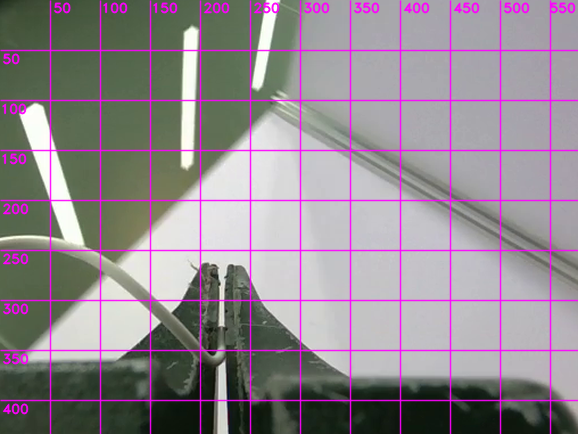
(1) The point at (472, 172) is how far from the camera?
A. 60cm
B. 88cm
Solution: B.
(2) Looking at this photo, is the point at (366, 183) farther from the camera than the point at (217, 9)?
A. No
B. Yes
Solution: A.
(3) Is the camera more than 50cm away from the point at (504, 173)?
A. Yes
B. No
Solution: A.
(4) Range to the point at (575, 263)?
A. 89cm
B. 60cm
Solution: A.
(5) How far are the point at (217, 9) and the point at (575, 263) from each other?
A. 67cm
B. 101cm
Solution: B.
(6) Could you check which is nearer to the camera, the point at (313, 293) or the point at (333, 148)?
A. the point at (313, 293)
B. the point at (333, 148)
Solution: A.
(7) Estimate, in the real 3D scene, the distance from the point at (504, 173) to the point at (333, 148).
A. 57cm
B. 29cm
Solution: B.
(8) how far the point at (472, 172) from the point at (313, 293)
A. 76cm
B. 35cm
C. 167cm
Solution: B.
